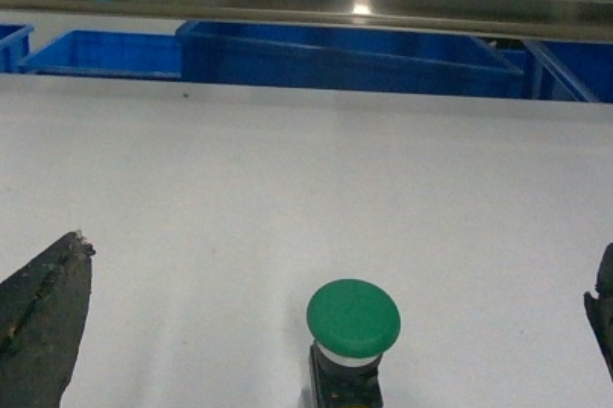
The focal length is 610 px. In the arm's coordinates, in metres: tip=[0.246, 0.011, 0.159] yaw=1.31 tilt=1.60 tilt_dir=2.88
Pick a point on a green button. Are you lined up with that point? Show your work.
Green button: at (351, 351)
Spot straight below the gripper: below the image
Gap right in the image ≈ 0.019 m
Gap up in the image ≈ 0.085 m
Image right, in the arm's axes = (cos(yaw), sin(yaw)) = (cos(1.31), sin(1.31)) = (0.258, 0.966)
Image up, in the arm's axes = (-sin(yaw), cos(yaw)) = (-0.966, 0.258)
Move = gap right * image right + gap up * image up = 0.019 * (0.258, 0.966) + 0.085 * (-0.966, 0.258) = (-0.077, 0.040) m
Goal = tip + move = (0.246, 0.011) + (-0.077, 0.040) = (0.169, 0.051) m
Distance to move = sqrt((-0.077)^2 + 0.040^2) = 0.087 m
Lined up (within 0.02 m)? 0.087 >= 0.02, so no
